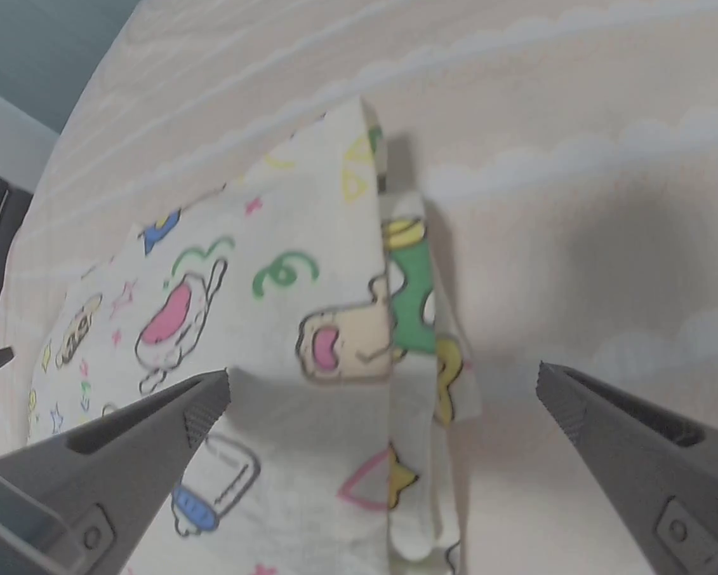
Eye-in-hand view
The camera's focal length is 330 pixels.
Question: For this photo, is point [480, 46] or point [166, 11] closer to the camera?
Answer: point [480, 46]

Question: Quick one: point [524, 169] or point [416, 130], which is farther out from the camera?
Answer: point [416, 130]

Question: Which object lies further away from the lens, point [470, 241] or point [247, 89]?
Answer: point [247, 89]

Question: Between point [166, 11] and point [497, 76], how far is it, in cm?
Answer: 76.5

